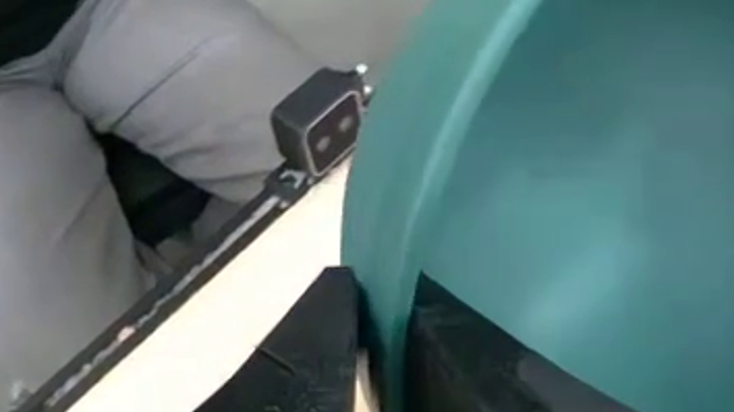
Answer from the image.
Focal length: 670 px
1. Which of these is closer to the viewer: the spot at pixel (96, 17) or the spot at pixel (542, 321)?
The spot at pixel (542, 321) is closer.
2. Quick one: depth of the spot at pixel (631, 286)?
I'd estimate 0.173 metres.
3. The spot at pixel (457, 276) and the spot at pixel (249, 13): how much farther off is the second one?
Looks like 0.582 metres.
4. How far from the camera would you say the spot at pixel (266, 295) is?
It's about 0.366 metres away.
